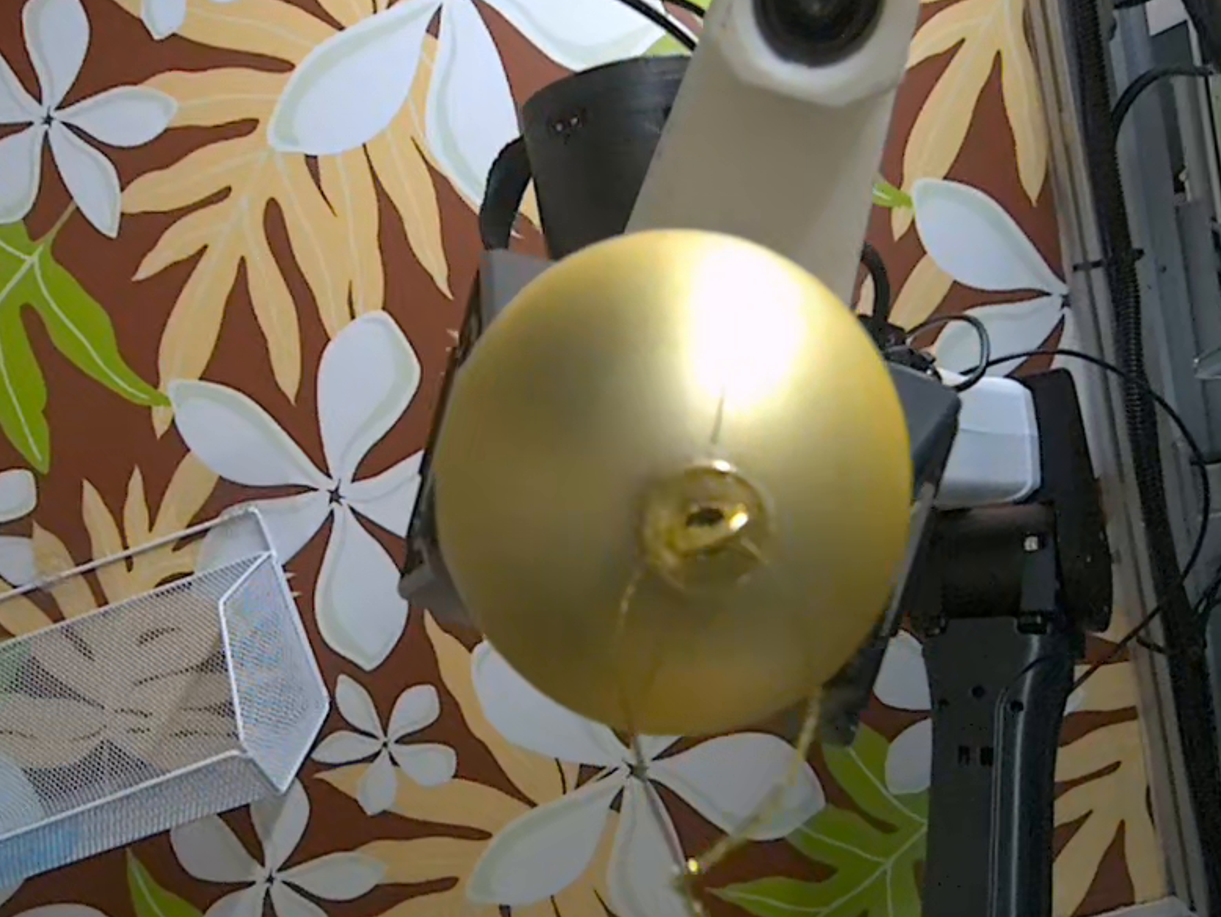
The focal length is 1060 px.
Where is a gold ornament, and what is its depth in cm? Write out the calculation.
Location: (672, 442)
Endpoints: (504, 656), (849, 311)
Span in pixels = sqrt((849 - 504)^2 + (656 - 311)^2) = 488 px
Actual span ≈ 5.4 cm
Distance = focal length * actual span / span in pixels = 1060 * 5.4 / 488 = 11.7 cm
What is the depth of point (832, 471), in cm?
11.4
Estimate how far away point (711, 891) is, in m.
0.763
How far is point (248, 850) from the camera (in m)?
0.755
